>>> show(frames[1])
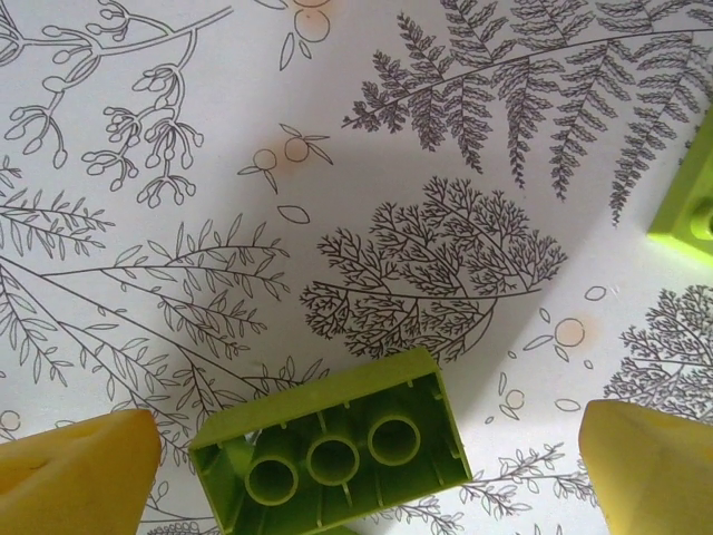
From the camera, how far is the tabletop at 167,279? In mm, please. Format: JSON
{"value_mm": 121}
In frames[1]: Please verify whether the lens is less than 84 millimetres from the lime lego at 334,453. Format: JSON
{"value": false}
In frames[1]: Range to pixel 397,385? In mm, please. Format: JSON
{"value_mm": 107}
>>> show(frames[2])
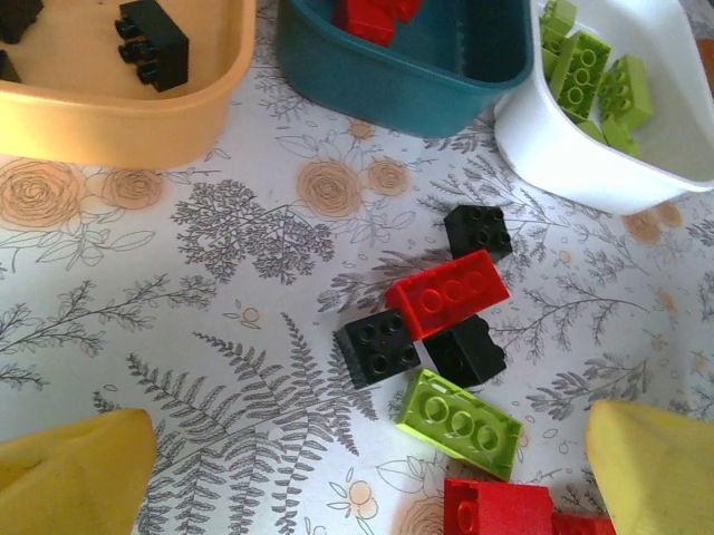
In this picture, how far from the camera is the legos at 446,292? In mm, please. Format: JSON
{"value_mm": 236}
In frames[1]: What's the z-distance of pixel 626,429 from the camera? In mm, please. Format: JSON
{"value_mm": 78}
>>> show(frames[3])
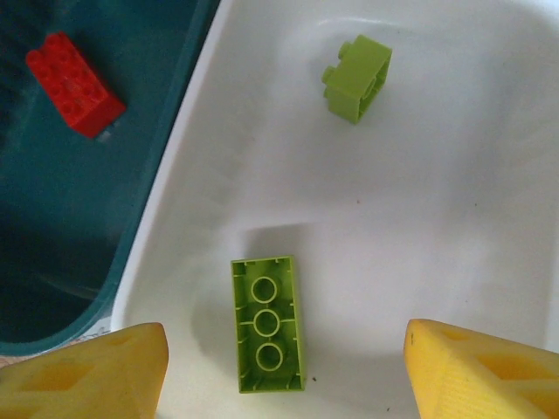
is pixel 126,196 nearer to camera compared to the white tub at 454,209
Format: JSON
{"value": false}
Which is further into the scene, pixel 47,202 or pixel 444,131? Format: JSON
{"value": "pixel 47,202"}
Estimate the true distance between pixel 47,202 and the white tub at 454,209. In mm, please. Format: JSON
{"value_mm": 251}
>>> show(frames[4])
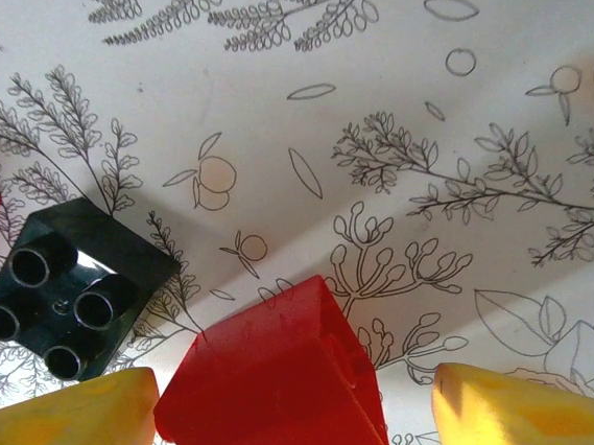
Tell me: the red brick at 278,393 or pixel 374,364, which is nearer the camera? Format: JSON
{"value": "red brick at 278,393"}
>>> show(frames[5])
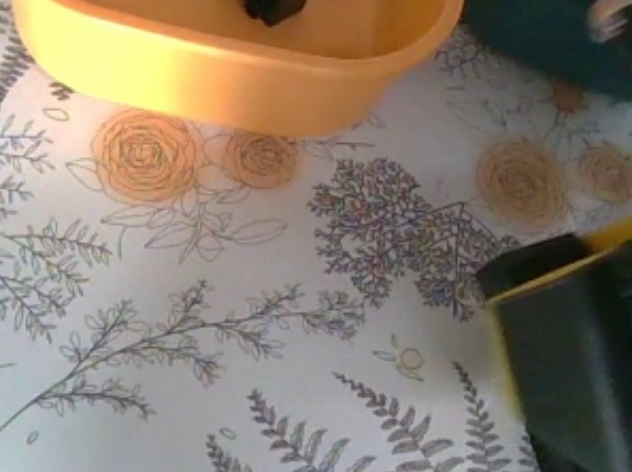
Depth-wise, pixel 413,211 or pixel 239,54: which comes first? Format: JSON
{"value": "pixel 239,54"}
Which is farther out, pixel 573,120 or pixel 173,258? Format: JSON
{"value": "pixel 573,120"}
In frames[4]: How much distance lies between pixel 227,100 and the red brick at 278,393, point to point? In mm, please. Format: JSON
{"value_mm": 65}
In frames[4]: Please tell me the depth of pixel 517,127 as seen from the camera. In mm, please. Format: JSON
{"value_mm": 92}
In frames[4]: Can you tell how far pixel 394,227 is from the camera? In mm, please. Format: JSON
{"value_mm": 99}
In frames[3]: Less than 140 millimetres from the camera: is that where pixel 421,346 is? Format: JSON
{"value": true}
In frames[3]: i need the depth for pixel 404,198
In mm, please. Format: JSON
{"value_mm": 186}
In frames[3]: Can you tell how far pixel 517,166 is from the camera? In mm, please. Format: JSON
{"value_mm": 173}
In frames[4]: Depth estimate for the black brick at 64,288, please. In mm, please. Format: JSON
{"value_mm": 92}
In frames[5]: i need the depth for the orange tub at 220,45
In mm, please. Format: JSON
{"value_mm": 242}
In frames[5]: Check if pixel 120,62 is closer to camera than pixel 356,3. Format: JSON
{"value": true}
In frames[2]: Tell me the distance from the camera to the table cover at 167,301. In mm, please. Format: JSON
{"value_mm": 207}
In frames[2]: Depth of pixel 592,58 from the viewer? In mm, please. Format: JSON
{"value_mm": 340}
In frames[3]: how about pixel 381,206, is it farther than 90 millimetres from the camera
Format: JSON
{"value": true}
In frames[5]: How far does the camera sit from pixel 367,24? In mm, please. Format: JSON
{"value_mm": 340}
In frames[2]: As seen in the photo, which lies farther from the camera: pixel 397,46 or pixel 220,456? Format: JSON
{"value": "pixel 397,46"}
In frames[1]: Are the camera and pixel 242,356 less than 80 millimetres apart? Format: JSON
{"value": false}
